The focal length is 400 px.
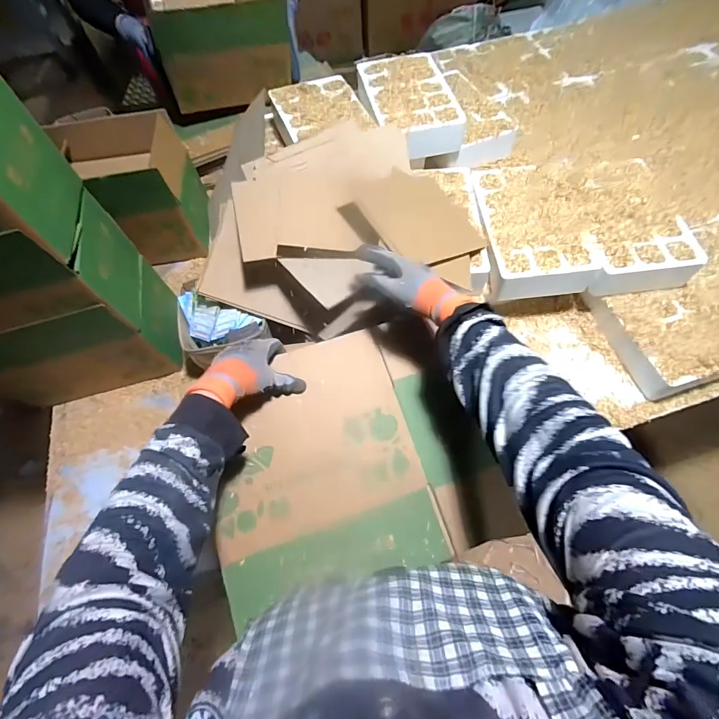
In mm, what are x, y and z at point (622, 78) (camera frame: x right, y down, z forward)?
(780, -831, 1183)

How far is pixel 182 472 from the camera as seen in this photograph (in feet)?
1.363

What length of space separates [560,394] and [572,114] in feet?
3.310

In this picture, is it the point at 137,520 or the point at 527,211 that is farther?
the point at 527,211

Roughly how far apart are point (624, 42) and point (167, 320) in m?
1.608

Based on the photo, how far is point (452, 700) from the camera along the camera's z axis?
0.236 metres

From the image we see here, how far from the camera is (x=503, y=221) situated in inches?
31.55

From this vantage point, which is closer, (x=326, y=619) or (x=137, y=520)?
(x=326, y=619)

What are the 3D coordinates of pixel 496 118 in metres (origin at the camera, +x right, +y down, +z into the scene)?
(0.329, -0.578, 0.962)

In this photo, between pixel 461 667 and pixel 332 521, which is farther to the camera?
pixel 332 521

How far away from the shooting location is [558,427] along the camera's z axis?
1.233 ft

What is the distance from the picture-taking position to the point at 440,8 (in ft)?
6.783

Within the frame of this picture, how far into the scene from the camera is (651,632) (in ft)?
0.689

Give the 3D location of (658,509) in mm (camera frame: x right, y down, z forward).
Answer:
(211, 106, 282)

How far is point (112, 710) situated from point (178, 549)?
155mm

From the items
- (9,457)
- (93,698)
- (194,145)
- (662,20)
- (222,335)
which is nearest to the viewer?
(93,698)

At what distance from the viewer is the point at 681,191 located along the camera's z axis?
2.947ft

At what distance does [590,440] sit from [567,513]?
7.1 centimetres

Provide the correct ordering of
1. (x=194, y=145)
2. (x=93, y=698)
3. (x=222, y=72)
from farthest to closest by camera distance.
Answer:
(x=194, y=145) > (x=222, y=72) > (x=93, y=698)

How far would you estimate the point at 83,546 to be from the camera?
0.341 m

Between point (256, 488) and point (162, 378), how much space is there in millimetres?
433

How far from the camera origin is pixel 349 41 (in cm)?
214.1

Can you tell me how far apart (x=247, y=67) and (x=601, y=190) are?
33.80 inches
